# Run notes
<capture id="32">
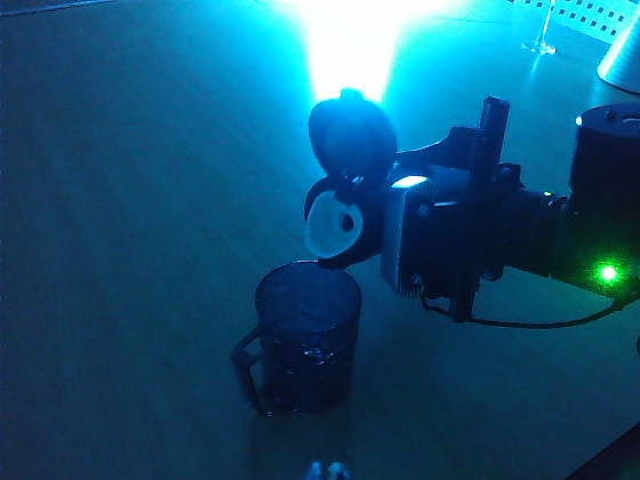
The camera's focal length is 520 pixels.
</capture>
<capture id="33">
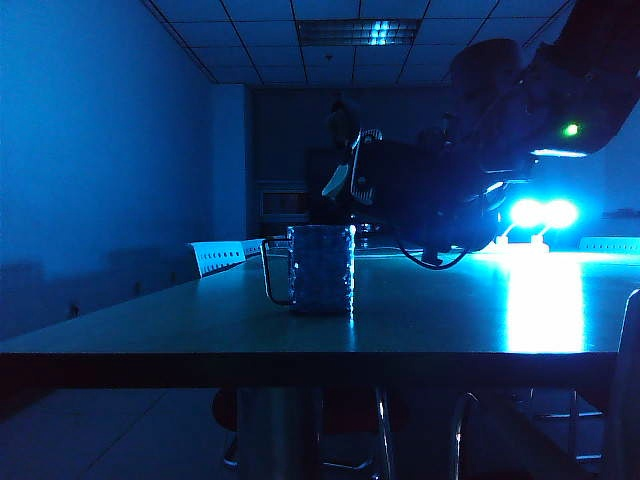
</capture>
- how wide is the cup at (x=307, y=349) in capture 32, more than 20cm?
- no
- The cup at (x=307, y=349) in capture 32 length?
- about 12.1cm
